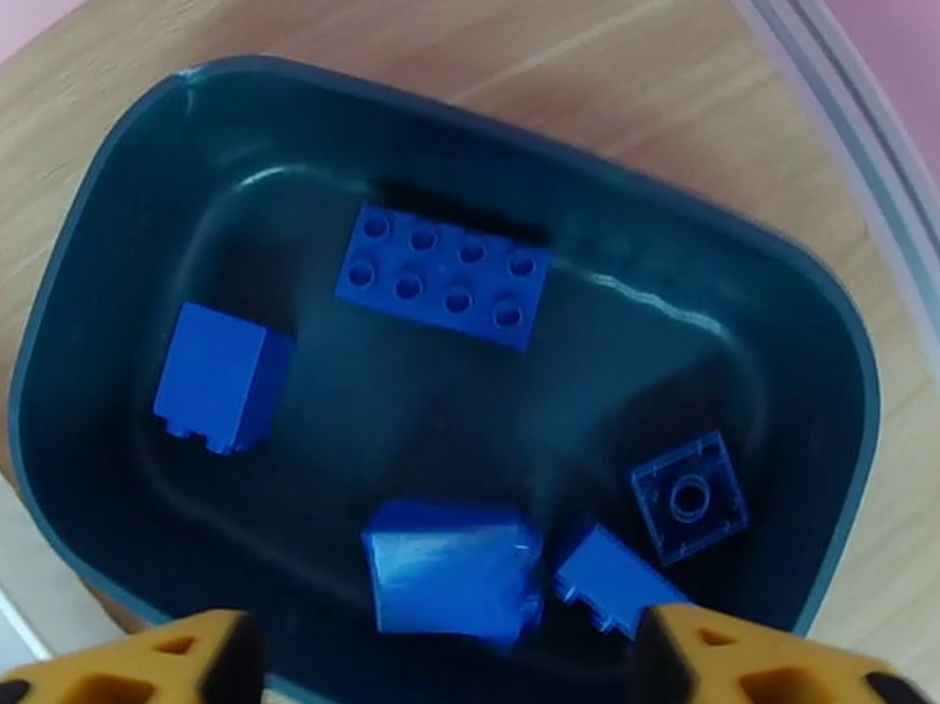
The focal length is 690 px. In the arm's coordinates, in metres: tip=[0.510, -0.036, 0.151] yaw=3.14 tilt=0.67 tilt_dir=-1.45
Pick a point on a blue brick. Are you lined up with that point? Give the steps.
Blue brick: at (690, 495)
Going straight down, the gripper lands at: (480, 541)
Error right in the picture ≈ 0.067 m
Error up in the picture ≈ 0.010 m
Picture right, in the arm's axes = (cos(yaw), sin(yaw)) = (cos(3.14), sin(3.14)) = (-1.000, 0.002)
Picture up, in the arm's axes = (-sin(yaw), cos(yaw)) = (-0.002, -1.000)
Move = error right × picture right + error up × picture up = 0.067 × (-1.000, 0.002) + 0.010 × (-0.002, -1.000) = (-0.067, -0.010) m
New position = tip + move = (0.510, -0.036) + (-0.067, -0.010) = (0.443, -0.046) m
Distance to move = √((-0.067)² + (-0.010)²) = 0.068 m
Lined up (within 0.02 m)? 0.068 ≥ 0.02, so no
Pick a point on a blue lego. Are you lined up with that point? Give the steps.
Blue lego: at (445, 275)
Going straight down, the gripper lands at: (480, 541)
Error right in the picture ≈ -0.010 m
Error up in the picture ≈ 0.081 m
Picture right, in the arm's axes = (cos(yaw), sin(yaw)) = (cos(3.14), sin(3.14)) = (-1.000, 0.002)
Picture up, in the arm's axes = (-sin(yaw), cos(yaw)) = (-0.002, -1.000)
Move = error right × picture right + error up × picture up = -0.010 × (-1.000, 0.002) + 0.081 × (-0.002, -1.000) = (0.010, -0.081) m
New position = tip + move = (0.510, -0.036) + (0.010, -0.081) = (0.520, -0.117) m
Distance to move = √(0.010² + (-0.081)²) = 0.082 m
Lined up (within 0.02 m)? 0.082 ≥ 0.02, so no
